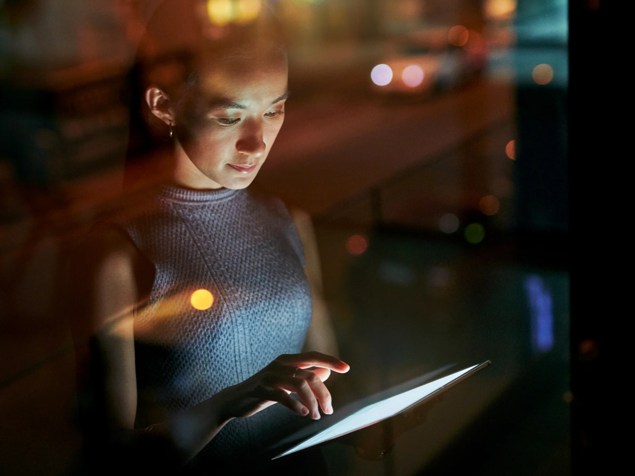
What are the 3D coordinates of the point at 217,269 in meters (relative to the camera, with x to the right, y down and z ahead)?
(-0.17, 0.05, 1.14)

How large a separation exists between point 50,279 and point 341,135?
5.56 meters

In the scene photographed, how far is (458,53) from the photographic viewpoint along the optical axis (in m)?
10.5

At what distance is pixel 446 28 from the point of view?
13962mm

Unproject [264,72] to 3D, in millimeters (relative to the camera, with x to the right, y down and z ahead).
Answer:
(-83, -260, 1065)

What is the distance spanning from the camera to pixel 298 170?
6764 millimetres

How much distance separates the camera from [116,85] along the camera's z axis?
7.37 meters

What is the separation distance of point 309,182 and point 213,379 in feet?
17.1

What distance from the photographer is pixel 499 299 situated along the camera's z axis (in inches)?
138

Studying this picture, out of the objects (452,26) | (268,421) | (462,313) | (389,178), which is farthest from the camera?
(452,26)

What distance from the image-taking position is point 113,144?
23.7 ft

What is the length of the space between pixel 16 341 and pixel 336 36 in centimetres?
2071

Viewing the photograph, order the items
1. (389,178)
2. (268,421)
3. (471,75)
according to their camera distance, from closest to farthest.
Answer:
(268,421) → (389,178) → (471,75)

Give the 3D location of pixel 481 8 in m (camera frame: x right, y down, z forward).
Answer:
(2.62, -3.68, 11.00)

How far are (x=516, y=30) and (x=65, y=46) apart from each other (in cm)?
615

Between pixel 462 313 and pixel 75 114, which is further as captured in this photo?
pixel 75 114

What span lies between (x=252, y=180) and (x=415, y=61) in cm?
1022

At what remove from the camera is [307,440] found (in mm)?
1176

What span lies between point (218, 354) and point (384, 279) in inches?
128

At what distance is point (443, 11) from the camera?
2134 cm

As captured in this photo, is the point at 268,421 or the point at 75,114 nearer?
the point at 268,421

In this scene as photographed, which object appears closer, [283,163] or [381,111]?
[283,163]

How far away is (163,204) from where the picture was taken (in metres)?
1.14
